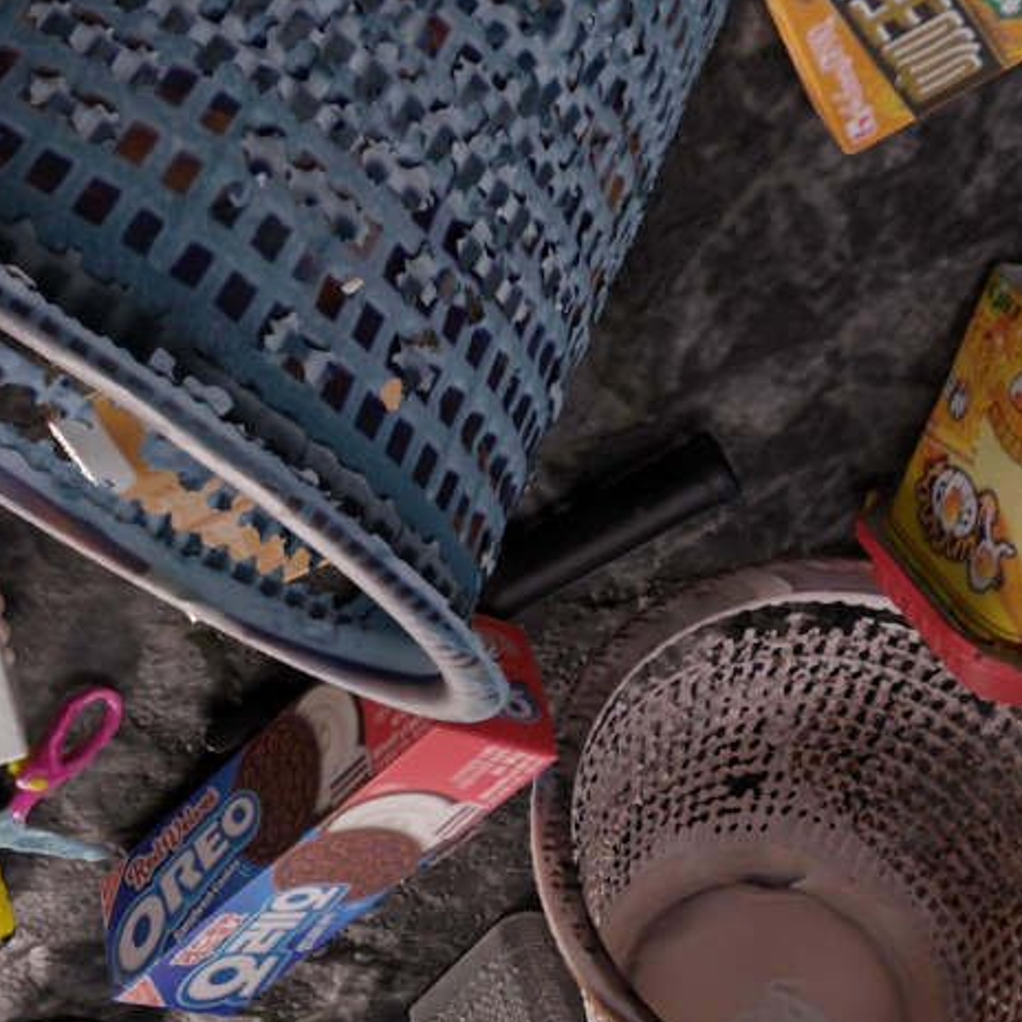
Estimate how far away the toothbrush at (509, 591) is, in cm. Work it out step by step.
Edges: (205, 743), (725, 456)
True size across the line of sight ≈ 21.0 cm
Apparent size = √((725 - 205)² + (743 - 456)²) = 594 px
Focal length ≈ 2020 px
Distance = focal length · true size / apparent size = 2020 · 21.0 / 594 = 71.4 cm
